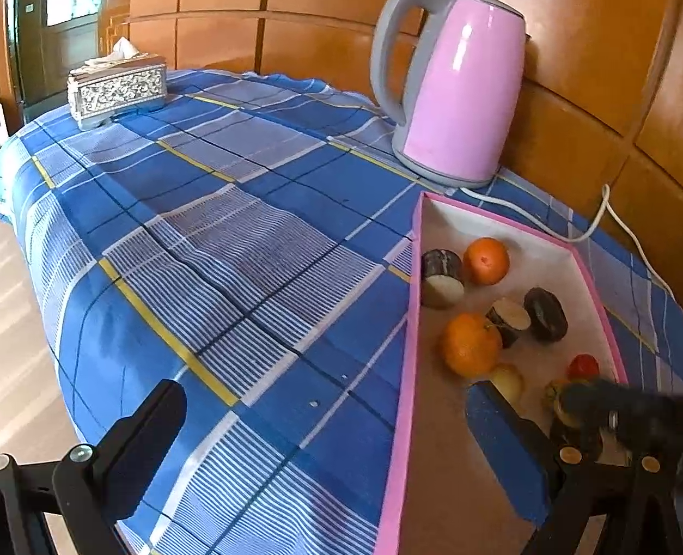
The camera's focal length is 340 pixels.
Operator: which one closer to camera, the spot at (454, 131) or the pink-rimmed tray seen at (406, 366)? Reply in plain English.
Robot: Of the two, the spot at (454, 131) and the pink-rimmed tray seen at (406, 366), the one nearest the camera is the pink-rimmed tray seen at (406, 366).
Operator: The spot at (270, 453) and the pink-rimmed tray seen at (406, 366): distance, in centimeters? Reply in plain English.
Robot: A string stretched from the spot at (270, 453) to the pink-rimmed tray seen at (406, 366) would measure 8.3 centimeters.
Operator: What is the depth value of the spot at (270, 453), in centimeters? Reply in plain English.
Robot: The camera is separated from the spot at (270, 453) by 14.6 centimeters.
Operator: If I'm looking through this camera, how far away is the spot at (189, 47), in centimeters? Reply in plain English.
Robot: The estimated depth of the spot at (189, 47) from the camera is 71.2 centimeters.
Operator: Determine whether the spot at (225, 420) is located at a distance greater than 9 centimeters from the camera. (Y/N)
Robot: Y
